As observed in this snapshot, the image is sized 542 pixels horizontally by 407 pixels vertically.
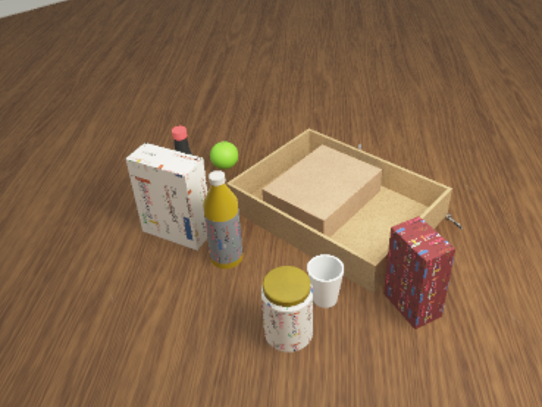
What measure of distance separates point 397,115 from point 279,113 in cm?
34.5

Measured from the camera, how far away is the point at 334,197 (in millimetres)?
1214

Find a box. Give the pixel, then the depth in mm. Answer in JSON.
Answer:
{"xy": [325, 190], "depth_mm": 1235}

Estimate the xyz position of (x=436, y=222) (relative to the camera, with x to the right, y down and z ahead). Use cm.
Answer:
(36.5, 4.0, 122.5)

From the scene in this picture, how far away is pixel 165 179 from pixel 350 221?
0.426m

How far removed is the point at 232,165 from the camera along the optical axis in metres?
1.411

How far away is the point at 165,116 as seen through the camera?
1652 mm

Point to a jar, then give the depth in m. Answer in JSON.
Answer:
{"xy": [287, 309], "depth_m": 0.925}

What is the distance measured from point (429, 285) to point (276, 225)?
36.7 centimetres

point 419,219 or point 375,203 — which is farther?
point 375,203

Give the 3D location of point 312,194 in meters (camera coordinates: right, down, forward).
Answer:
(0.091, -0.021, 1.225)

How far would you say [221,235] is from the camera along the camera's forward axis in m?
1.099

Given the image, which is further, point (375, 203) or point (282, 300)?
point (375, 203)

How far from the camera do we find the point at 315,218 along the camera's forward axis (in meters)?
1.174

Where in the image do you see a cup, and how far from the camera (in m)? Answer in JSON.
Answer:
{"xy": [325, 272], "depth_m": 1.081}

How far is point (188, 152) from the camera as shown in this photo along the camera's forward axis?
1.184 m

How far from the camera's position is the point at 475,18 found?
213.8cm

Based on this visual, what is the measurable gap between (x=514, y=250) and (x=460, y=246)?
0.354 ft

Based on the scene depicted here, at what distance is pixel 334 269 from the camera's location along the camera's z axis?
1.068 m

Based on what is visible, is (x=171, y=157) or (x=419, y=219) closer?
(x=419, y=219)
